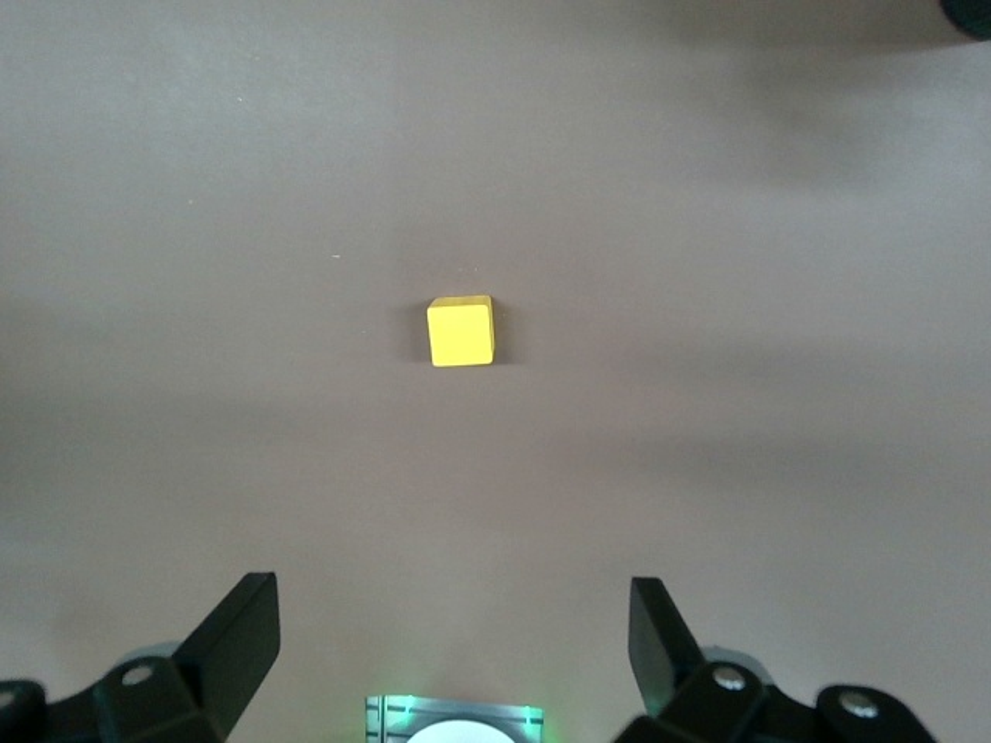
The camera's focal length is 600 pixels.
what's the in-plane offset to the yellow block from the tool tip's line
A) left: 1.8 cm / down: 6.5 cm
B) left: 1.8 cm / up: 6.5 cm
B)
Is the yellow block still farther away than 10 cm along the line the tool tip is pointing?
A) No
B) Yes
B)
